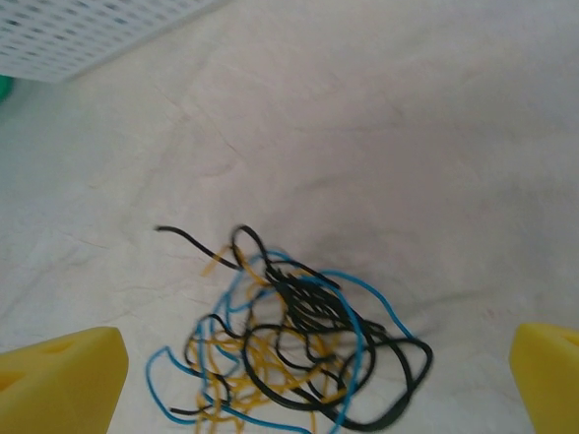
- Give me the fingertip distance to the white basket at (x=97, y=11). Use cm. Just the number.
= 24.6
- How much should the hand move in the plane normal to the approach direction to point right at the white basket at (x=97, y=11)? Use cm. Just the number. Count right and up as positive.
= [-13.3, 7.2]
